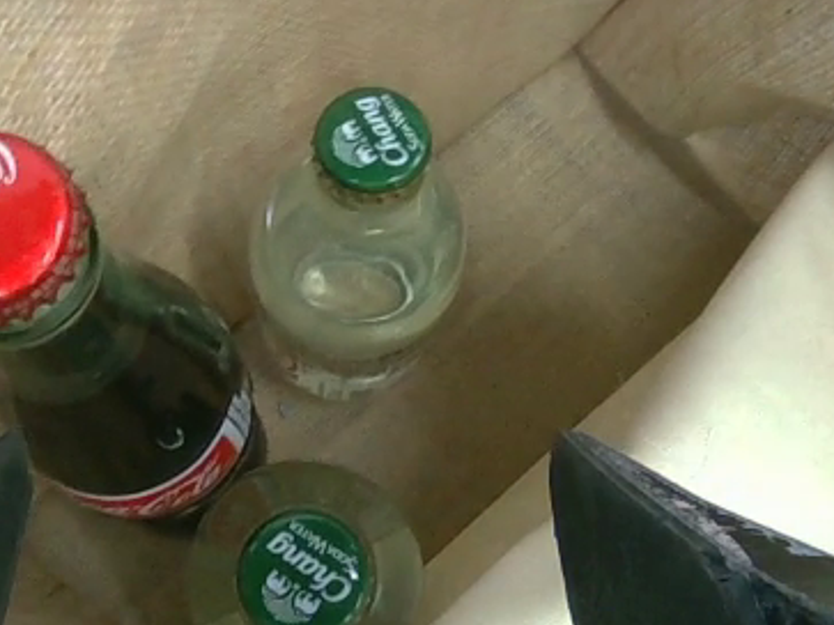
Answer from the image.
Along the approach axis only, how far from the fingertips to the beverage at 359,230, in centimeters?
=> ~7.9 centimeters.
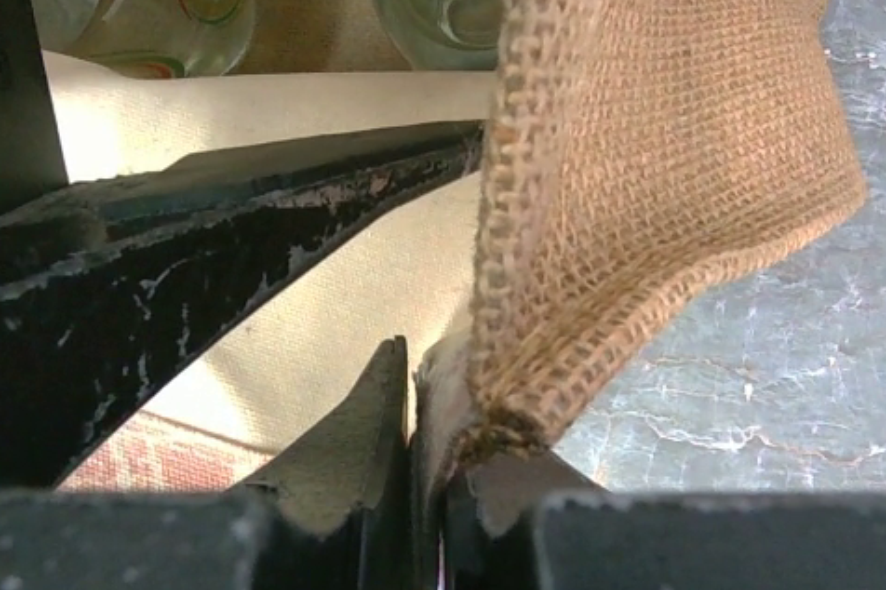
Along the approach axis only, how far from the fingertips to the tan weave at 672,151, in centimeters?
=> ~2.3 centimeters.
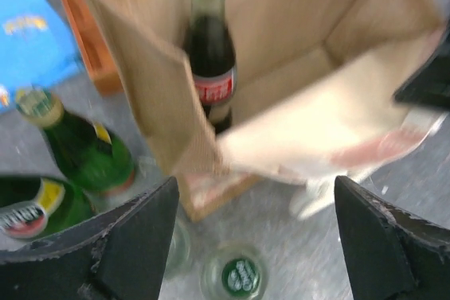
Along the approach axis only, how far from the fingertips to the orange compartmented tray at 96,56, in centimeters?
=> ~30.9 centimeters.
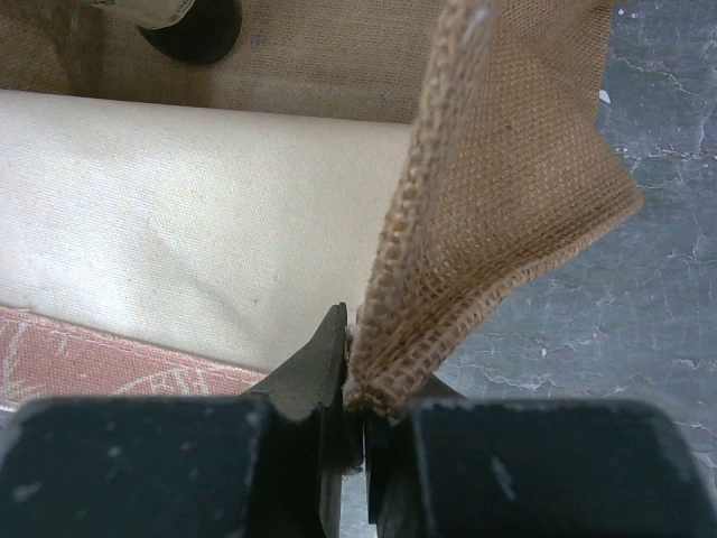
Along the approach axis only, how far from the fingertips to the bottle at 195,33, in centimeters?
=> ~18.4 centimeters.
